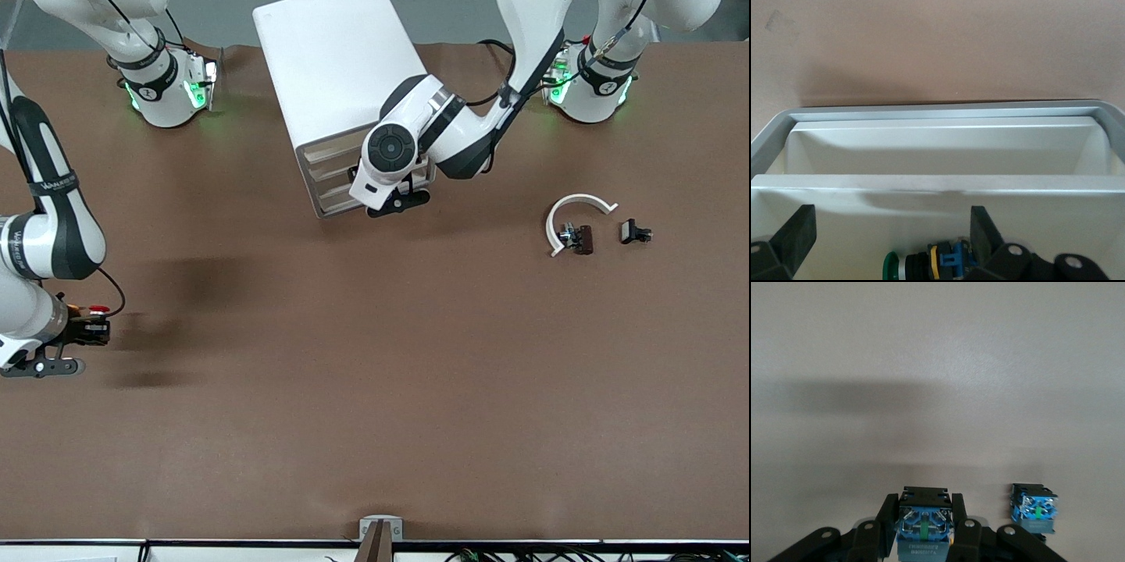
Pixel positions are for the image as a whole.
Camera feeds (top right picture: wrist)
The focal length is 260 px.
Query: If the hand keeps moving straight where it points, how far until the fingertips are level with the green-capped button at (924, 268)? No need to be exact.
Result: 2cm
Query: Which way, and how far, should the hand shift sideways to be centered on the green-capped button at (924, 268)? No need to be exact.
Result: right 2cm
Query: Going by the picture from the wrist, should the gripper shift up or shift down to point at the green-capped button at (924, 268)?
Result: down
